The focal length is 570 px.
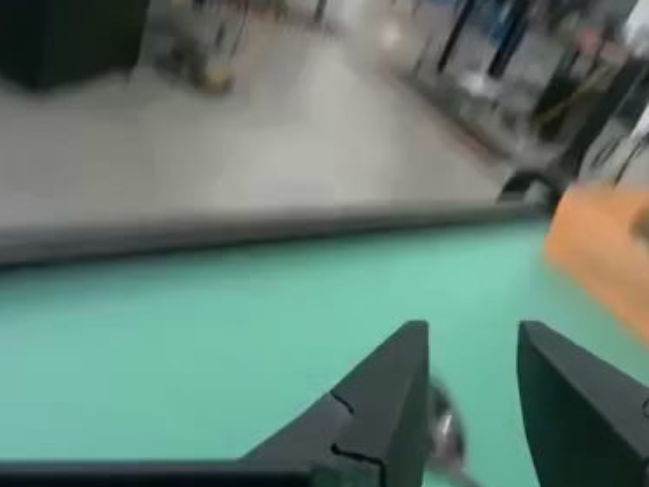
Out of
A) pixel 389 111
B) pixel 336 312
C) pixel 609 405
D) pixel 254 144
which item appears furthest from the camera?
pixel 389 111

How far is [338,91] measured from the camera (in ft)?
10.993

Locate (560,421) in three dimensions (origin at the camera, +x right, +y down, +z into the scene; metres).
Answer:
(0.034, 0.026, 0.077)

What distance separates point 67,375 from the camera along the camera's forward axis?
0.255m

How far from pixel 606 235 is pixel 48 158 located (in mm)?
1786

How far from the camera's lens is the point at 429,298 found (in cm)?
38.8

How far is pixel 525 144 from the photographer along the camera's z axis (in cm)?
392.8

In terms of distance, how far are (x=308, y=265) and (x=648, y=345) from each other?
0.296 meters

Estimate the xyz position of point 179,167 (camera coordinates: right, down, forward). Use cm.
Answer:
(-49.3, -26.5, 208.9)

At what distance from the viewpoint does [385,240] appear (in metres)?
0.431

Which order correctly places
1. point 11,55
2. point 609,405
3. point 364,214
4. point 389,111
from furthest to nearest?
point 389,111 > point 11,55 > point 364,214 > point 609,405

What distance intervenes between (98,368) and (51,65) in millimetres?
2146

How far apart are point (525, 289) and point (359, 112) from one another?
286.8 centimetres

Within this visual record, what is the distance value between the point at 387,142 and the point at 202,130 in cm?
102.3

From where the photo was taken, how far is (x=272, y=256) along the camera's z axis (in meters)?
0.367

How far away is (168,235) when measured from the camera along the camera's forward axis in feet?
1.085

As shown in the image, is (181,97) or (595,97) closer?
(181,97)

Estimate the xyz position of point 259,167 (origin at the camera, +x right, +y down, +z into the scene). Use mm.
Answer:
(-242, -297, 2292)

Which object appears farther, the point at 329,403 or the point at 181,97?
the point at 181,97

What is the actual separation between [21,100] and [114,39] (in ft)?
1.493

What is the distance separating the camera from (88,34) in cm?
220.9

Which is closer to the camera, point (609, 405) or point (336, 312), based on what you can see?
point (609, 405)

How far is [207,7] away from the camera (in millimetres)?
3309
